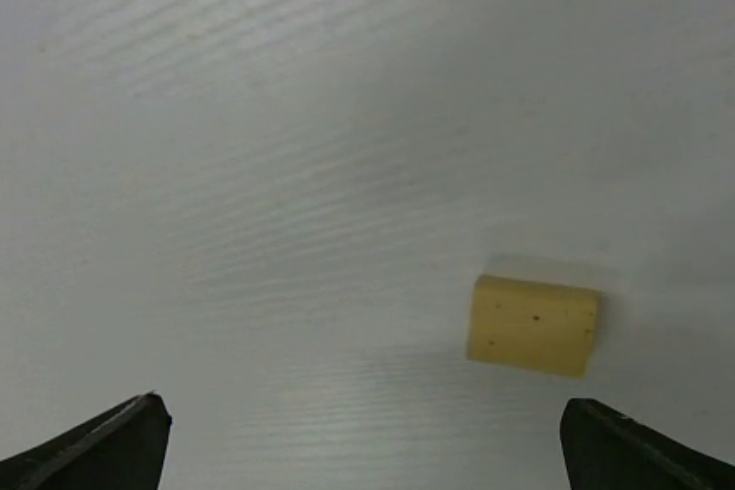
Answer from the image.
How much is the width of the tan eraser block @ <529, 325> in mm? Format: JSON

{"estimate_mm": 23}

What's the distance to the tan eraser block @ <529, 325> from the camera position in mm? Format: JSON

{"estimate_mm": 177}

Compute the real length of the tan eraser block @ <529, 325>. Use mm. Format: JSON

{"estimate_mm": 32}

